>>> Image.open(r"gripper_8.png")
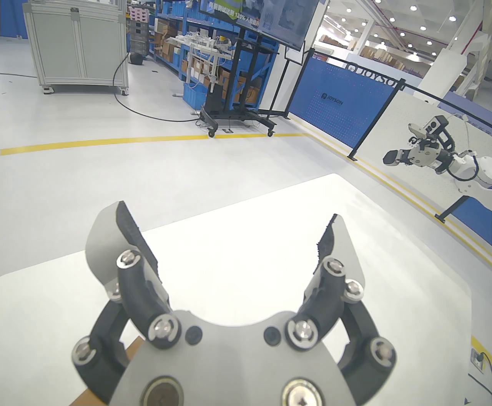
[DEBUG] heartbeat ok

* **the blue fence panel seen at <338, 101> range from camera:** 9.4 feet.
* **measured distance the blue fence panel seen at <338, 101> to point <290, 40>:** 4.4 feet.
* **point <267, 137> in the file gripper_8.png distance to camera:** 8.5 feet.
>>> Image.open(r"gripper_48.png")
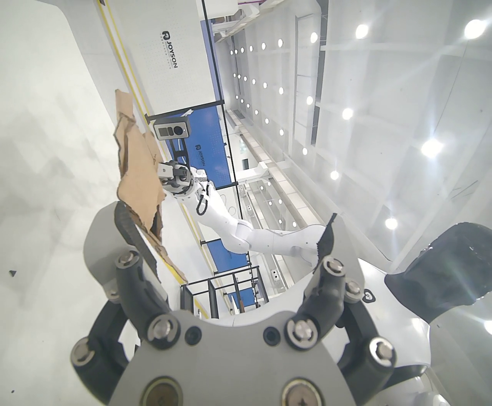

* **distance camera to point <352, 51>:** 11.5 feet.
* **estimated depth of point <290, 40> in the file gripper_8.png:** 6.7 feet.
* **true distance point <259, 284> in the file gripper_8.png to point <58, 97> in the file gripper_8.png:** 9.9 feet.
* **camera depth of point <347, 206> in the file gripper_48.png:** 16.0 feet.
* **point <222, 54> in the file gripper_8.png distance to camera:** 6.9 feet.
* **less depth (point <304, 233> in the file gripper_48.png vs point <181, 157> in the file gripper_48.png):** Point <181, 157> in the file gripper_48.png.
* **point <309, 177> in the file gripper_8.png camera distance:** 6.7 feet.
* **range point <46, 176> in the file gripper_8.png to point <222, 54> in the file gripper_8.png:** 7.1 feet.
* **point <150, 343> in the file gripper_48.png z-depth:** 0.2 feet.
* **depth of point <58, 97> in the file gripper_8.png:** 6.5 feet.
